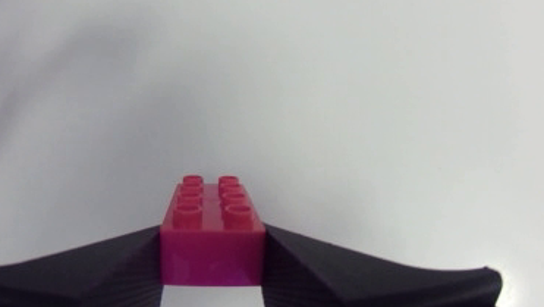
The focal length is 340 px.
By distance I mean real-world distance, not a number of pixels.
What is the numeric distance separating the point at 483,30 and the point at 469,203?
0.114 meters

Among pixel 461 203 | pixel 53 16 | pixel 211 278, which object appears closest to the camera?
pixel 211 278

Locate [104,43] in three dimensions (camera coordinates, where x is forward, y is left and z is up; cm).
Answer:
(24.8, 14.0, 9.5)

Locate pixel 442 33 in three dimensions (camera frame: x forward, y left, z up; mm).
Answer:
(187, -113, 75)

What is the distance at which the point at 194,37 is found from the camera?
0.742ft

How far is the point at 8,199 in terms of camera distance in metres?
0.234

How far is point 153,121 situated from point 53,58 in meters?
0.154

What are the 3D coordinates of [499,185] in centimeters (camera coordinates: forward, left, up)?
(15.8, -13.1, -1.9)

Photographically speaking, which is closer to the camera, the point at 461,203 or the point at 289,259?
the point at 289,259

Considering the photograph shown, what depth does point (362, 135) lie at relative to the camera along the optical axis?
0.183 meters

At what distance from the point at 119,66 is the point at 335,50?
6.42 inches

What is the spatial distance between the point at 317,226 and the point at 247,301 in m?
0.057

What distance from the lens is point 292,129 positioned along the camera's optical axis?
0.633 ft

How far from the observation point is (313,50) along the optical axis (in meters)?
0.203

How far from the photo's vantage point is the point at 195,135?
0.206 m

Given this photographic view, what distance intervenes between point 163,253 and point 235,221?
24 mm

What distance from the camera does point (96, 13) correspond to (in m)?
0.263

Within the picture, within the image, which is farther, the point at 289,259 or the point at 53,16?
the point at 53,16

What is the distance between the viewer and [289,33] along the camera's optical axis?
0.210 metres

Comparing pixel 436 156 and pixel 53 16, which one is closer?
pixel 436 156

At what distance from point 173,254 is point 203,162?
0.362 ft

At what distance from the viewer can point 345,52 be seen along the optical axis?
0.198 metres

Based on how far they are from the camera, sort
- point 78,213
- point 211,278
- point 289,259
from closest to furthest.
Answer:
point 289,259 → point 211,278 → point 78,213
